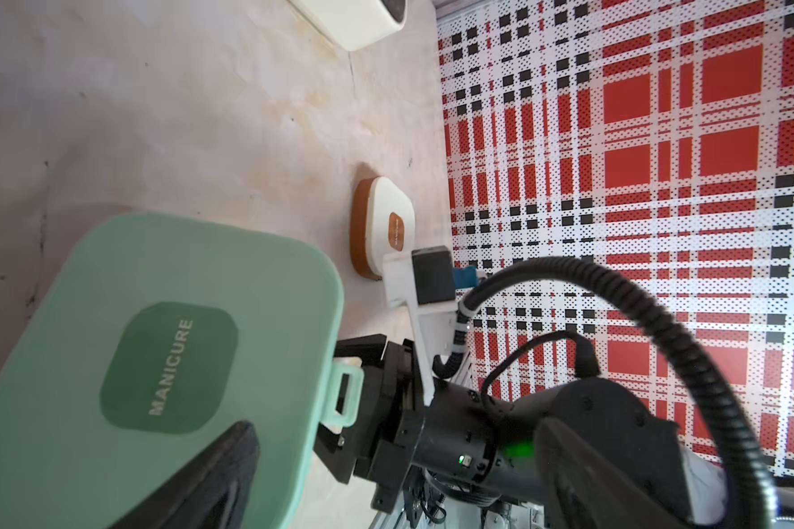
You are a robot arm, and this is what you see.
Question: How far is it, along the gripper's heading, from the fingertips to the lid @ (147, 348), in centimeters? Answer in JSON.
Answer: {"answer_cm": 1.6}

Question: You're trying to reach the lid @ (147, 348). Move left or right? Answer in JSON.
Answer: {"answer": "left"}

